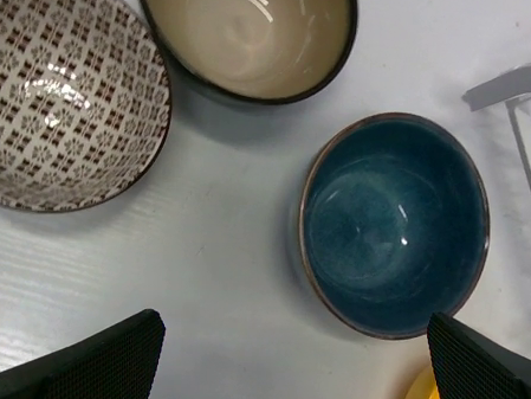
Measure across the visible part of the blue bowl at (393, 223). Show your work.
Physical size ≈ 13.9 cm
Edge pixels: (393, 113), (393, 339)
Size in the image = 339 - 113 = 226 px
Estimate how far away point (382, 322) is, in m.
0.300
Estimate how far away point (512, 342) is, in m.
0.415
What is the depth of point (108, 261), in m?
0.279
